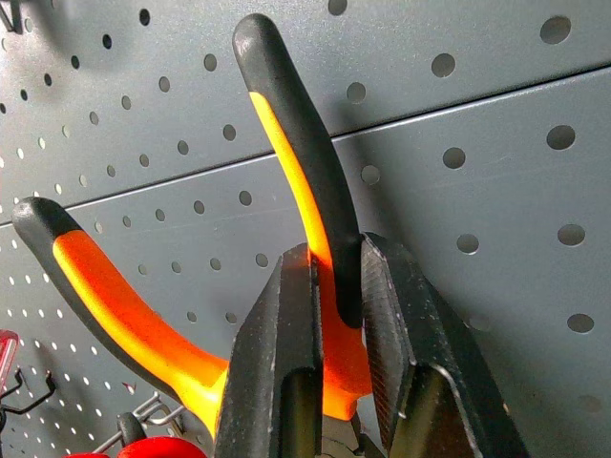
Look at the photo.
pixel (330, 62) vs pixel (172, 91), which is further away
pixel (172, 91)
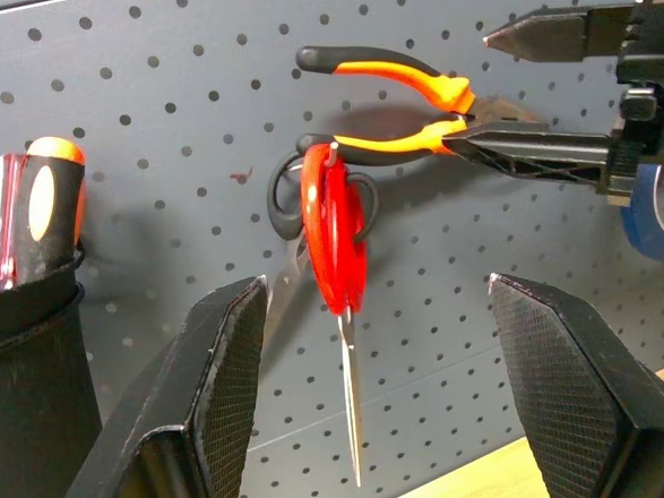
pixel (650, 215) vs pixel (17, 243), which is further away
pixel (650, 215)
